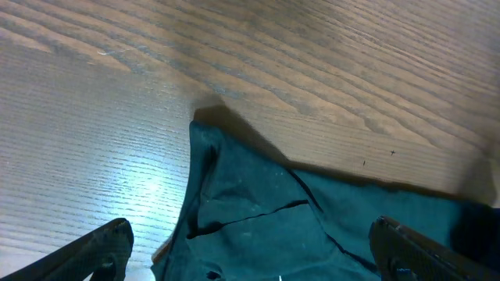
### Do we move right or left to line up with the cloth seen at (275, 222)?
right

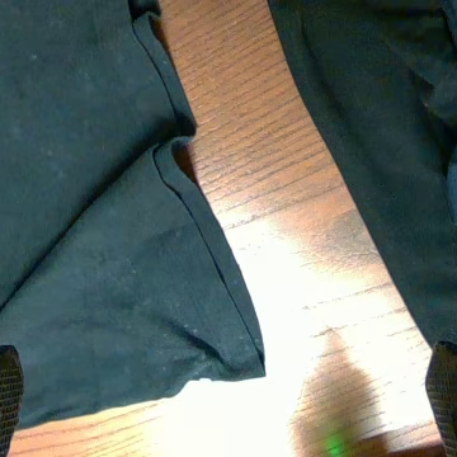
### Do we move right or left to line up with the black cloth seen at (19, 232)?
left

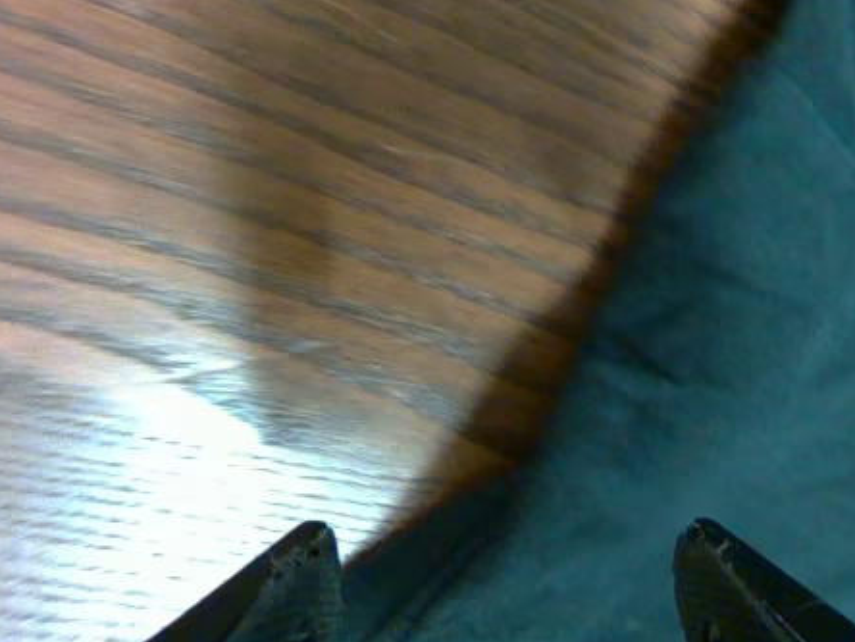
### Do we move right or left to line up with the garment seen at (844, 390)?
right

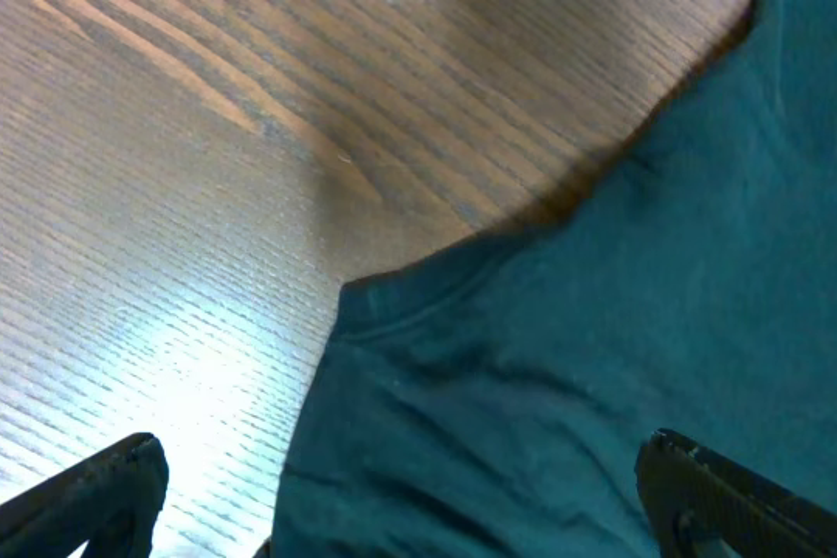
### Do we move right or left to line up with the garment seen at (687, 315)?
right

